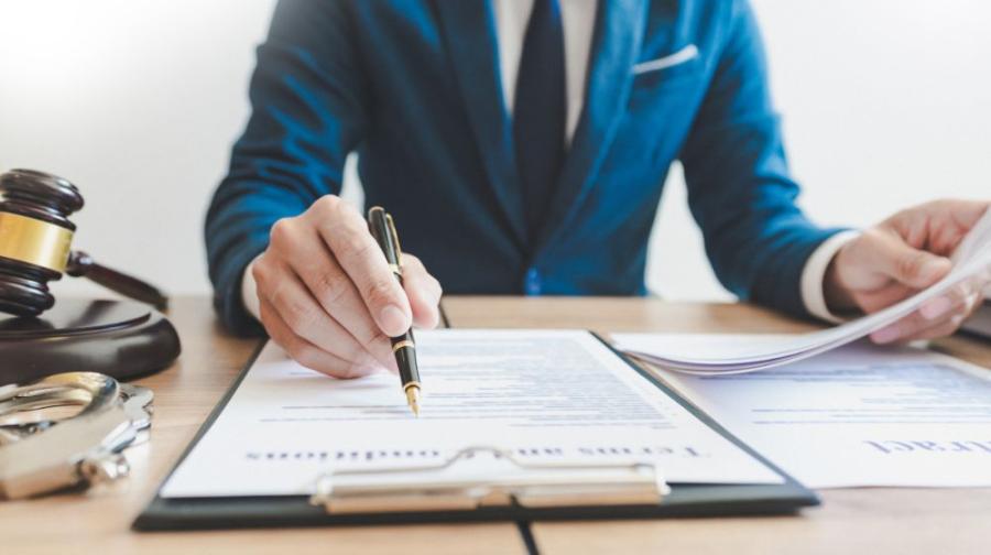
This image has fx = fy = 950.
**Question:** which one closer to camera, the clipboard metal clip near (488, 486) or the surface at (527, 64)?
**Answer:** clipboard metal clip near (488, 486)

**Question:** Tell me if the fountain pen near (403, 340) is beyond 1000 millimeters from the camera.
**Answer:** No.

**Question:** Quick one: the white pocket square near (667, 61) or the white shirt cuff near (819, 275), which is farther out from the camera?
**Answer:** white pocket square

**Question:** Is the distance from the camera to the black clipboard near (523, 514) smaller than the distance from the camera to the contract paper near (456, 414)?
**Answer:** Yes.

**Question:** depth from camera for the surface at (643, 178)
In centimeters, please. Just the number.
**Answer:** 88.3

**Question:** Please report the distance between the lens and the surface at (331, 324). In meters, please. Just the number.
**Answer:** 0.434

